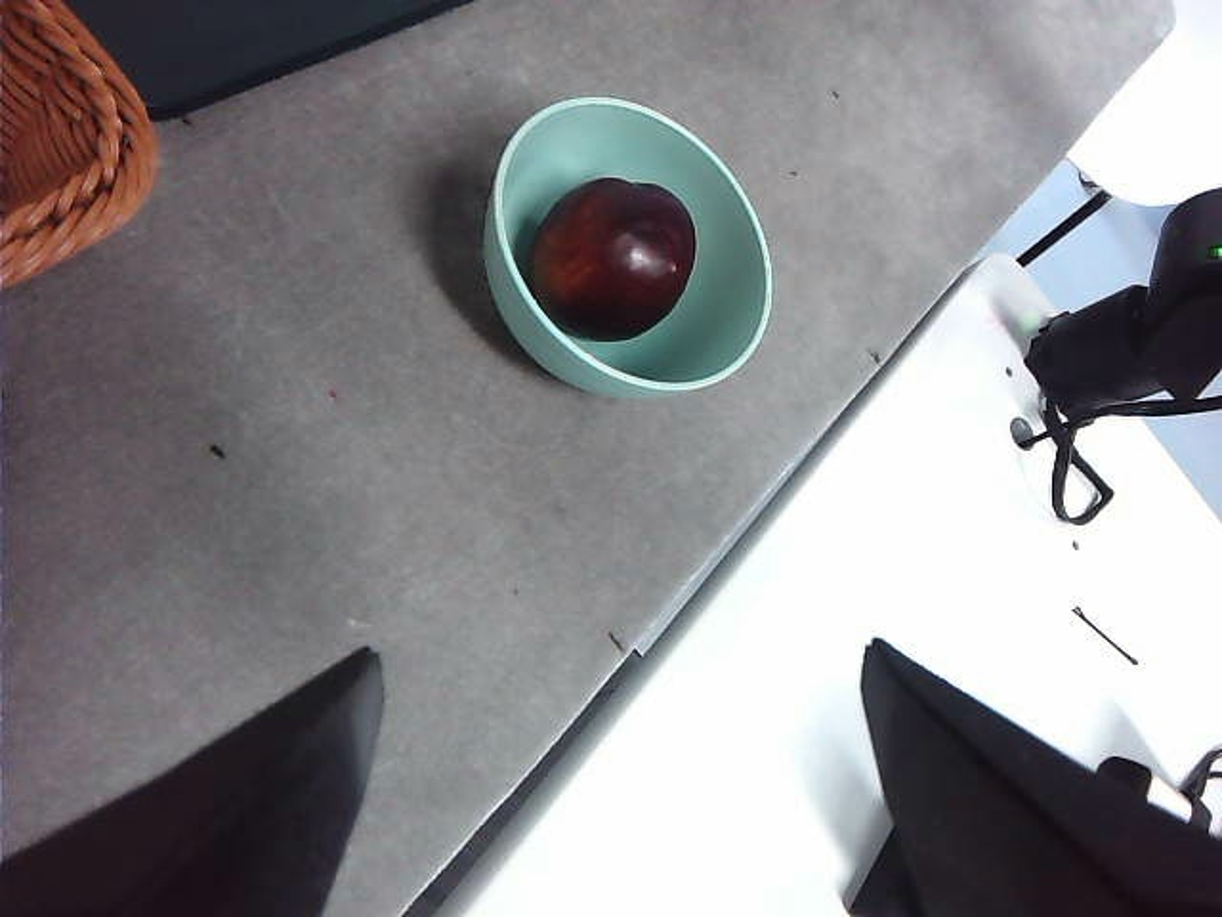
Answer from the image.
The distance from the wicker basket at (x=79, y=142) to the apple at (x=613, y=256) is 6.6 inches.
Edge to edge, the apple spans 2.4 inches.
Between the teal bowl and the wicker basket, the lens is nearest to the wicker basket.
